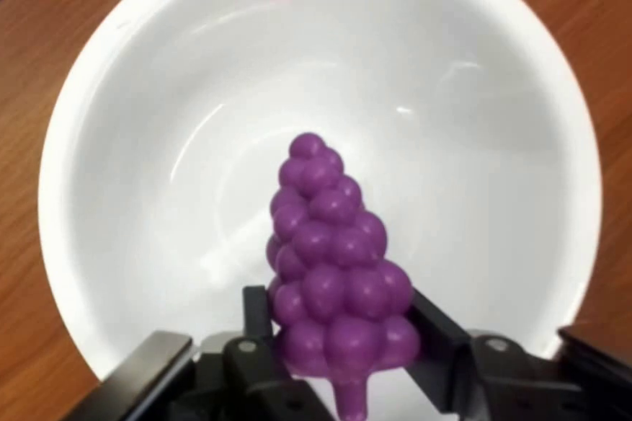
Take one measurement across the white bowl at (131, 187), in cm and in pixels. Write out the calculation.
Real size: about 21.5 cm
Edge pixels: (39, 192), (598, 164)
Size in the image = sqrt((598 - 39)^2 + (192 - 164)^2) = 560 px
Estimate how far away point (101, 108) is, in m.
0.211
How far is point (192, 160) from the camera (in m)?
0.261
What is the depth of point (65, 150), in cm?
20.4
